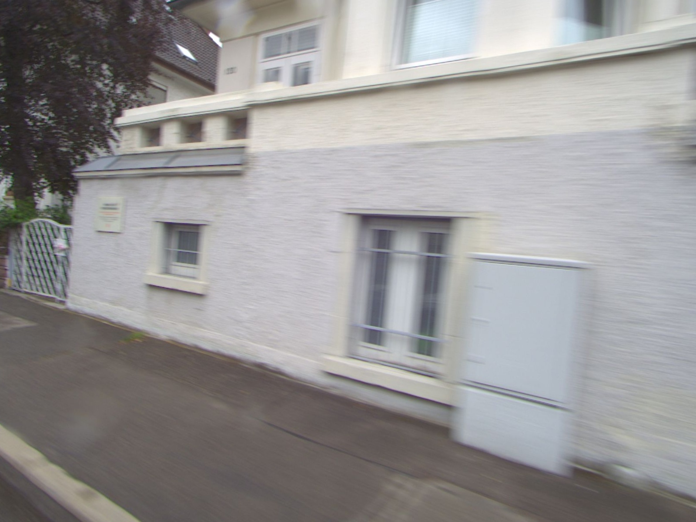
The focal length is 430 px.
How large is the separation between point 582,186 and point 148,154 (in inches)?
215

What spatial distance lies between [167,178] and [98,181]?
1.66 m

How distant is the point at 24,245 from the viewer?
7.82 meters

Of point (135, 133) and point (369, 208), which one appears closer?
point (369, 208)

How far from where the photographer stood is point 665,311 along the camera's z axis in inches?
117

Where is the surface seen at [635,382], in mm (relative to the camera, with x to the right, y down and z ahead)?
(1998, 814, 3003)

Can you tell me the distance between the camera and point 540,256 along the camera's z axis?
3371 millimetres

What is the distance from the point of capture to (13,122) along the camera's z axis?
7.89 m

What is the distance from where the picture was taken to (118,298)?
6190mm

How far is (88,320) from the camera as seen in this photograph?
6.27m

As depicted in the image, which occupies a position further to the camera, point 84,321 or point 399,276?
point 84,321

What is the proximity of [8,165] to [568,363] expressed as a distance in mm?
9530

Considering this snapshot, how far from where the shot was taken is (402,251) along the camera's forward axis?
4.19 metres

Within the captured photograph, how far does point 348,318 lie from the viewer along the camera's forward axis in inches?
167

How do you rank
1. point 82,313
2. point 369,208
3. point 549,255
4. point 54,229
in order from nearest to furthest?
point 549,255, point 369,208, point 82,313, point 54,229

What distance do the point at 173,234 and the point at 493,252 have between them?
4.30 meters

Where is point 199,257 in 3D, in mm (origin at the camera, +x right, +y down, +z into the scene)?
(-1915, -44, 5517)

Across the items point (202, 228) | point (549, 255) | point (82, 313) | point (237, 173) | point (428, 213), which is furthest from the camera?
point (82, 313)

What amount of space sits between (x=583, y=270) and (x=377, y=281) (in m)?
2.00

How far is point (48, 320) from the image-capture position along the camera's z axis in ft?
20.0

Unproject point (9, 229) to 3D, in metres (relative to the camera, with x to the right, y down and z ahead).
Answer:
(-6.29, -0.55, 7.88)

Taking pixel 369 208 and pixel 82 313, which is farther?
pixel 82 313

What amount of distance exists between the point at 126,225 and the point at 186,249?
4.01 feet
